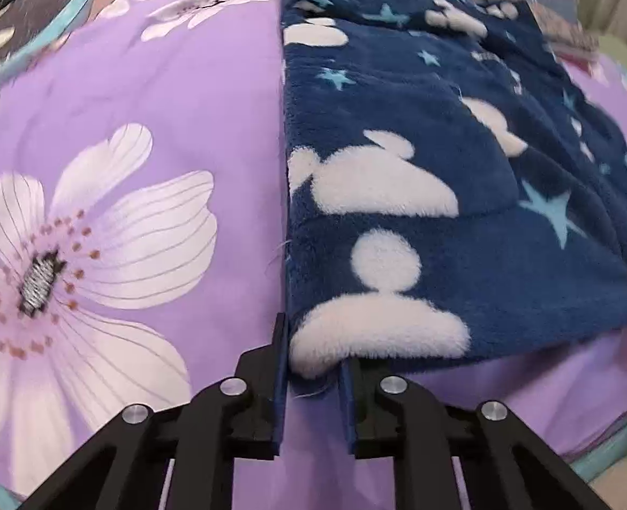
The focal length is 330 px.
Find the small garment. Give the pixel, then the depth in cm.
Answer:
(425, 224), 13.8 cm

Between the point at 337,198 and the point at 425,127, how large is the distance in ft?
0.28

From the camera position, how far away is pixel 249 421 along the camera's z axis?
2.69 inches

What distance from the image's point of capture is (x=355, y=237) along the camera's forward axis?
0.13 m

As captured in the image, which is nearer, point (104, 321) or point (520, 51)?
point (104, 321)

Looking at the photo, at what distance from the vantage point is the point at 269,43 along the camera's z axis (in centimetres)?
28.0

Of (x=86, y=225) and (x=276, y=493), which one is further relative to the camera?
(x=86, y=225)

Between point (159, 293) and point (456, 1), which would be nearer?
point (159, 293)

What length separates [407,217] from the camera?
5.47 inches

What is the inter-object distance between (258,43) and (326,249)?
0.872ft

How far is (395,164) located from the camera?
0.16 metres

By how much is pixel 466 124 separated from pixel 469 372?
0.494ft

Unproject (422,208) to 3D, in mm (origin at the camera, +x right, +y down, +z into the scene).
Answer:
(50, -21, 143)

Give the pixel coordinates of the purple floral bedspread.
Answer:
[104,117]

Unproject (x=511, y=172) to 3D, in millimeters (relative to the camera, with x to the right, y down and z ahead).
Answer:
(116, -47, 164)

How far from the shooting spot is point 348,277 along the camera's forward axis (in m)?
0.12

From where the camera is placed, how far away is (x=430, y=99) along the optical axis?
0.649 ft

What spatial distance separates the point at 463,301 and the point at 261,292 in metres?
0.09

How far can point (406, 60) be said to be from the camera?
0.24 m
